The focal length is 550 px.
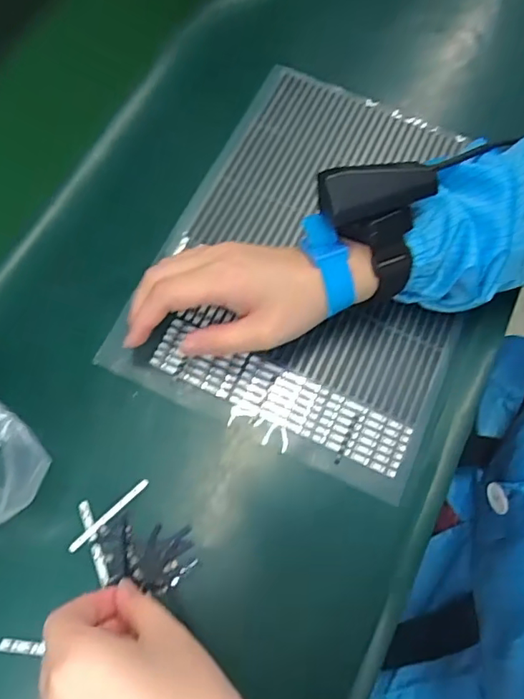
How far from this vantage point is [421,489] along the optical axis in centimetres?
36.8

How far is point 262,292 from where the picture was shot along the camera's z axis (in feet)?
1.10

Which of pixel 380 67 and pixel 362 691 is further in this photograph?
pixel 380 67

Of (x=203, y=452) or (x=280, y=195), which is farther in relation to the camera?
(x=280, y=195)

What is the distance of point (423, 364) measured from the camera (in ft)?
1.31

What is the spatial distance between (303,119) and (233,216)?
0.372ft

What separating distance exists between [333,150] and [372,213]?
0.519 feet

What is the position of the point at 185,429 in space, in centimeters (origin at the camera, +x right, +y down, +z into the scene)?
(-5.2, 5.4, 37.4)

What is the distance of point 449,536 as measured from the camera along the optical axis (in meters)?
0.46

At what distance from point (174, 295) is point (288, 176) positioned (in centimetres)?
17.4

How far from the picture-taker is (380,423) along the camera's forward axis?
14.99 inches

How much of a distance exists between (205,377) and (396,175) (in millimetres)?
183

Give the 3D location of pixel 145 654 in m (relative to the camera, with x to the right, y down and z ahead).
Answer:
(-0.053, 0.139, 0.250)

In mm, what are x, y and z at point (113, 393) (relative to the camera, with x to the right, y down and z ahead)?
(-103, 30, 380)

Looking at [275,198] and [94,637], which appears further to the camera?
[275,198]

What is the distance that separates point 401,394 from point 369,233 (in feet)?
0.39

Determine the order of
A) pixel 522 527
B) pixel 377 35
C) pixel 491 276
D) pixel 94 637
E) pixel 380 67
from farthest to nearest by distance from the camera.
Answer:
pixel 380 67
pixel 377 35
pixel 491 276
pixel 522 527
pixel 94 637

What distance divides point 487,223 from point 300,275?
0.12 metres

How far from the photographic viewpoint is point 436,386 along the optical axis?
392mm

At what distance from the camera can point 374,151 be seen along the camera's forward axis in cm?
47.1

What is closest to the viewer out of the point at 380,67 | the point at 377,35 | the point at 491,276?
the point at 491,276

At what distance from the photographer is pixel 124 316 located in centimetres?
39.5

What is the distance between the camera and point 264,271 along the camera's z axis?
0.34 metres
